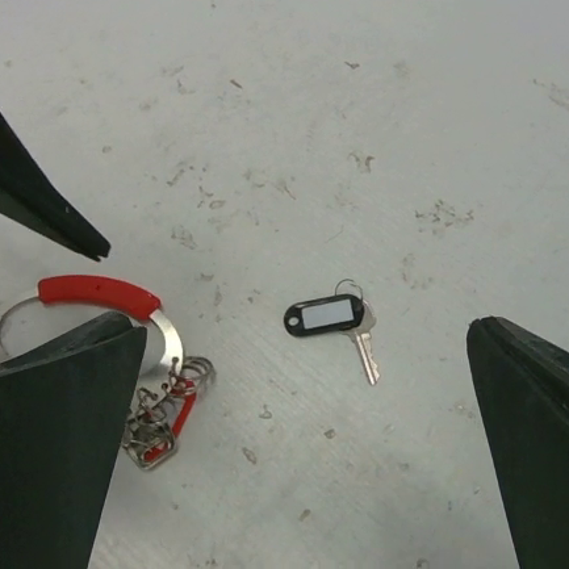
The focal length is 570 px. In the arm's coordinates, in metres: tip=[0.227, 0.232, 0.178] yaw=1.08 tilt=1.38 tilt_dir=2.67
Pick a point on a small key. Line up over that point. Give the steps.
Small key: at (362, 333)
Where the gripper would land: (326, 449)
Gap right in the picture ~ 0.022 m
Gap up in the picture ~ 0.066 m
Picture right, in the arm's axes = (cos(yaw), sin(yaw)) = (cos(1.08), sin(1.08)) = (0.471, 0.882)
Picture up, in the arm's axes = (-sin(yaw), cos(yaw)) = (-0.882, 0.471)
Move = gap right * picture right + gap up * picture up = 0.022 * (0.471, 0.882) + 0.066 * (-0.882, 0.471) = (-0.048, 0.050) m
Goal = tip + move = (0.227, 0.232) + (-0.048, 0.050) = (0.179, 0.282) m
Length of the move = sqrt((-0.048)**2 + 0.050**2) = 0.069 m
Lined up before moving (within 0.02 m)? 0.069 >= 0.02, so no
